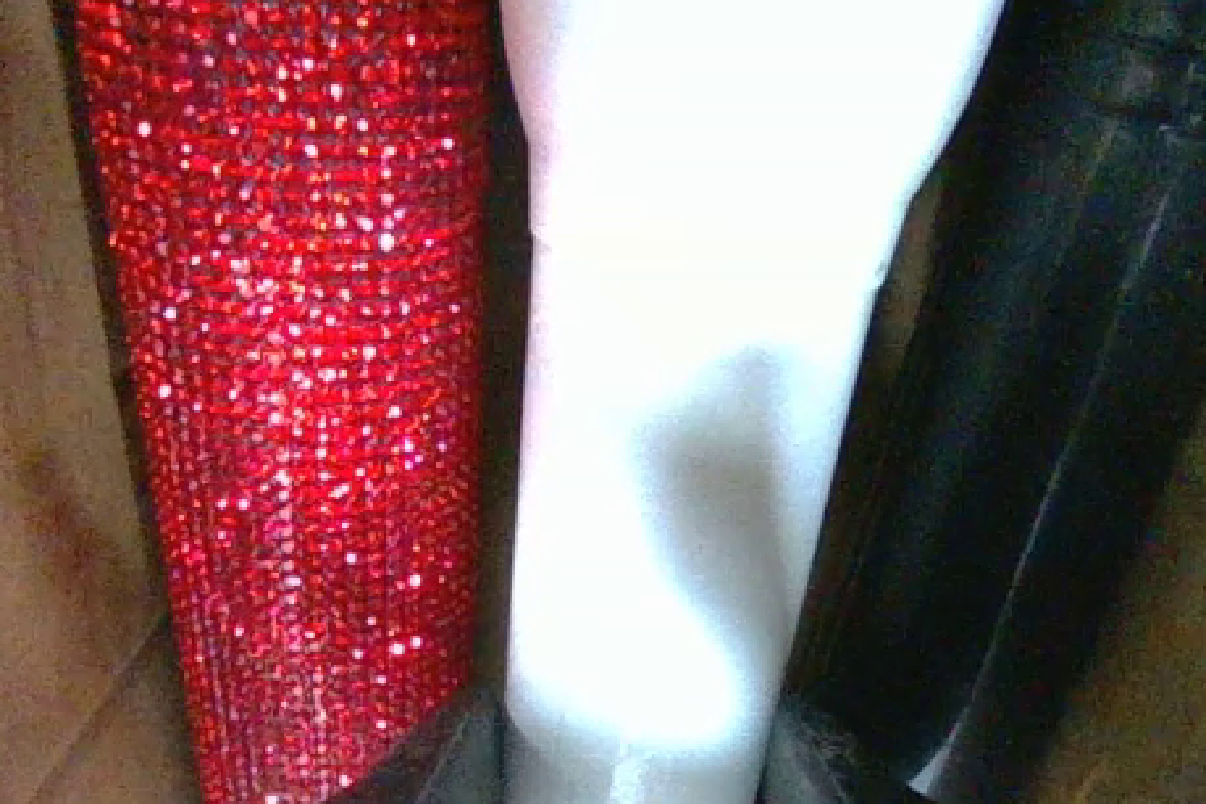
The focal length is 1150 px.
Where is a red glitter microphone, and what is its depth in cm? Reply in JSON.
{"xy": [287, 64], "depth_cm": 10.5}
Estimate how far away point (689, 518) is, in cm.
11.8
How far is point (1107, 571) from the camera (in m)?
0.132
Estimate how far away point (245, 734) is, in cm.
14.6
